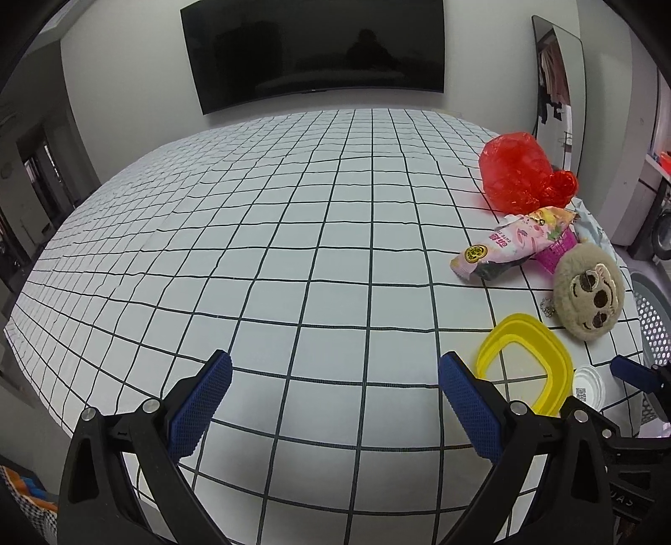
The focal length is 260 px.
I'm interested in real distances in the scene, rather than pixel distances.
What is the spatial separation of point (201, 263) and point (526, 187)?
0.349 m

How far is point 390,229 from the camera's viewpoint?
0.758 feet

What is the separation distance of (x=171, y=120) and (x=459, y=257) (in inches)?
76.63

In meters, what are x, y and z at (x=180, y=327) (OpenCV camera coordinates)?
(-0.125, 0.037, 0.177)

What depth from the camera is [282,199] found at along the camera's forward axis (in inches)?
11.25

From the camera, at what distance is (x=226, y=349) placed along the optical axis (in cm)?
16.3

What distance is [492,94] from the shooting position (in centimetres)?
96.6

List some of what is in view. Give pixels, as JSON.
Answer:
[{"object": "tall mirror", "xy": [558, 84]}, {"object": "large black television", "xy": [313, 50]}]

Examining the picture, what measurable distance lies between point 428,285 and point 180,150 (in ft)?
2.385

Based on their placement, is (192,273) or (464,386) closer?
(464,386)

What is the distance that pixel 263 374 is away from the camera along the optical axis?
150mm

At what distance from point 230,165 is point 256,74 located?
45.14 inches

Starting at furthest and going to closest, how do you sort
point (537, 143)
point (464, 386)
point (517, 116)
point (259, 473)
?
point (517, 116) > point (537, 143) > point (259, 473) > point (464, 386)

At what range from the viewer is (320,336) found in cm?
16.6

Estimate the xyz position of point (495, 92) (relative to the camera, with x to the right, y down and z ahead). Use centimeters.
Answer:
(91.0, -106.9, 95.2)

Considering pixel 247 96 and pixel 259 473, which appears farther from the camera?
pixel 247 96

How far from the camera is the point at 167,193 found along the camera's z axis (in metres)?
0.359

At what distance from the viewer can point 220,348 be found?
0.537 ft
